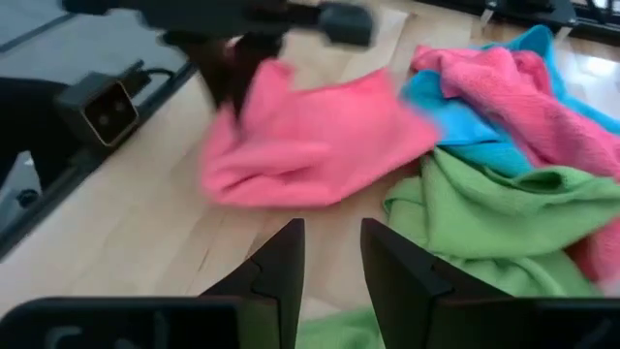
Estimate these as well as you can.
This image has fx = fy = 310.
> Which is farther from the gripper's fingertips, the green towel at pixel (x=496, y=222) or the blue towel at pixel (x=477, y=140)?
the blue towel
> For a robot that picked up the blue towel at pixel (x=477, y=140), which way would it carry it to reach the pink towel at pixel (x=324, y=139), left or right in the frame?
left
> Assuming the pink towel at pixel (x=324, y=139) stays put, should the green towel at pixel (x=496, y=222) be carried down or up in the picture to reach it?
up
